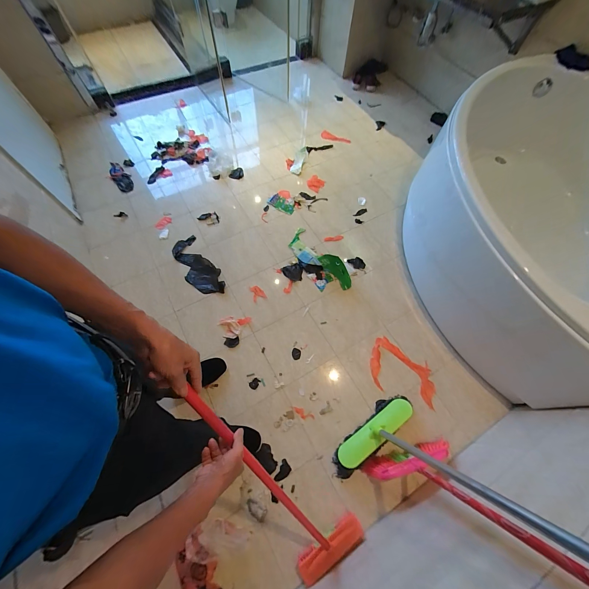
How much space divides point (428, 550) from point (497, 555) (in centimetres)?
20.4

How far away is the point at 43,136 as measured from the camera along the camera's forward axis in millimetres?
1275

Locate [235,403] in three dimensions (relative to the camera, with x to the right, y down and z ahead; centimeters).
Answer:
(-25.8, 47.2, 110.0)

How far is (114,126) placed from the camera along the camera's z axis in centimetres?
159.1

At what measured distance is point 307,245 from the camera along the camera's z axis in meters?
1.439

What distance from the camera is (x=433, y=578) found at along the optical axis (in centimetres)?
60.7

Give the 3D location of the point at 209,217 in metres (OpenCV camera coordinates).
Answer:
(-0.496, -0.446, 1.473)

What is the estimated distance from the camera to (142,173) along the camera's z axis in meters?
1.635

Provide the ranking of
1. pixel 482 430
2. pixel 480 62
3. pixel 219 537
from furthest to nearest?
pixel 480 62 > pixel 482 430 > pixel 219 537

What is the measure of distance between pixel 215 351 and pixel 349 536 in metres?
0.854

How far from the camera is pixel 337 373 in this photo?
115.0 centimetres

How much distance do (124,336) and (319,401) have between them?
0.908 m

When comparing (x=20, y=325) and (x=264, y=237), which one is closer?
(x=20, y=325)

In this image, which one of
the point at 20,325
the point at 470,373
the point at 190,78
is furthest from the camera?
the point at 190,78

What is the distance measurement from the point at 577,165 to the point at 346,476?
5.664ft

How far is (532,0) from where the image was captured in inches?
38.39

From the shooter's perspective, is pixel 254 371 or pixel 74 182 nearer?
pixel 254 371

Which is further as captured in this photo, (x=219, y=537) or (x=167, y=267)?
(x=167, y=267)

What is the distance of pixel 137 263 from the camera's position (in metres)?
1.332

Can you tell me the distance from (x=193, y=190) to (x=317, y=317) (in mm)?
1095

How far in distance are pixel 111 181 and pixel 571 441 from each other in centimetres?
227.5

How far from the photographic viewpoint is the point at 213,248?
4.614 ft

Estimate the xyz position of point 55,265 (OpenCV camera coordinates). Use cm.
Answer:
(-29.7, -3.6, 31.4)
